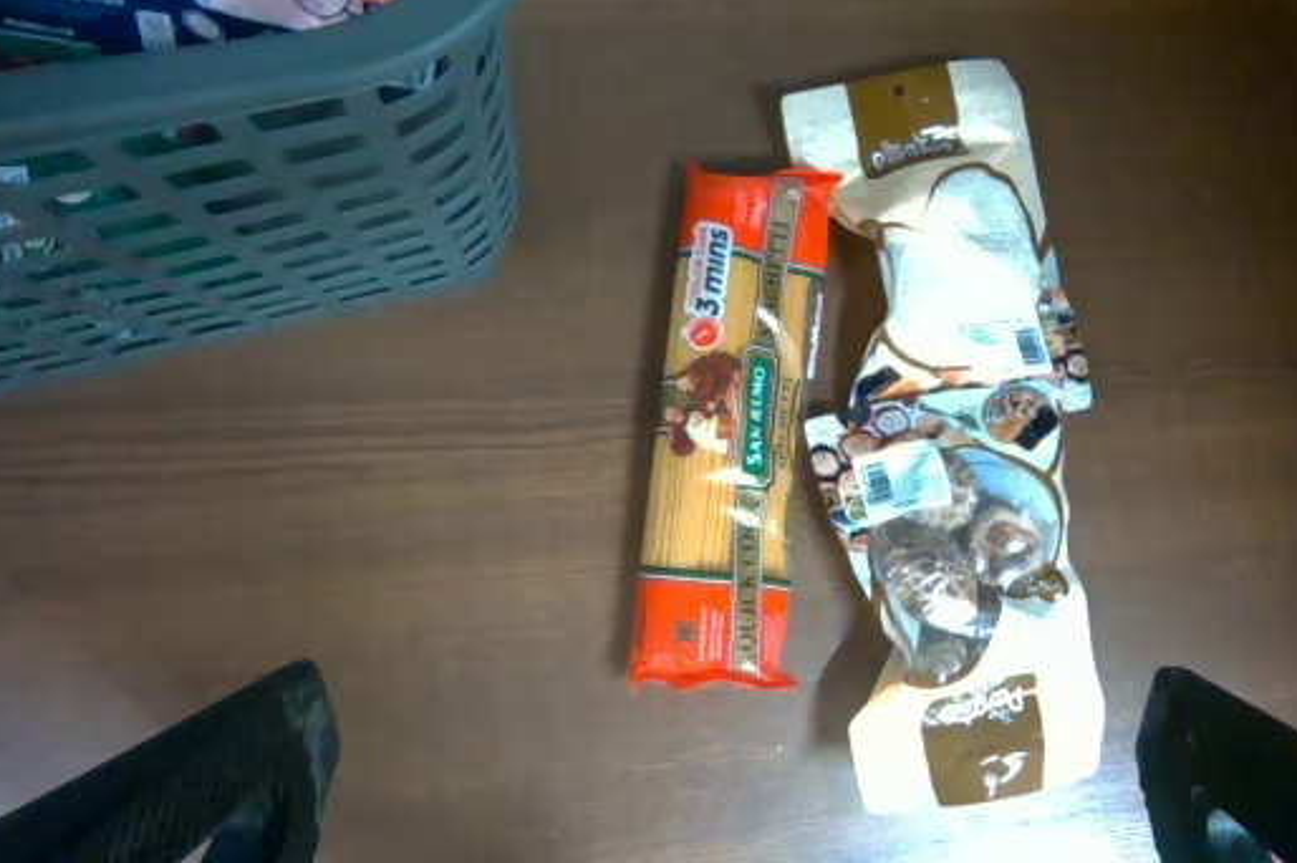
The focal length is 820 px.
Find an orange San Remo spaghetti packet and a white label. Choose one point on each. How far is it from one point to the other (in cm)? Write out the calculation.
Orange San Remo spaghetti packet: pixel (750, 278), depth ≈ 46.4 cm
White label: pixel (902, 473), depth ≈ 46.5 cm
Offset across the image ≈ 13.9 cm
Depth offset = 46.5 - 46.4 = 0.1 cm
Total distance = √(offset across the image² + depth offset²) = √(13.9² + 0.1²) = 13.9 cm
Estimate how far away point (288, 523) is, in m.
0.445
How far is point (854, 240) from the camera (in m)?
0.509
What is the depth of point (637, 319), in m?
0.491
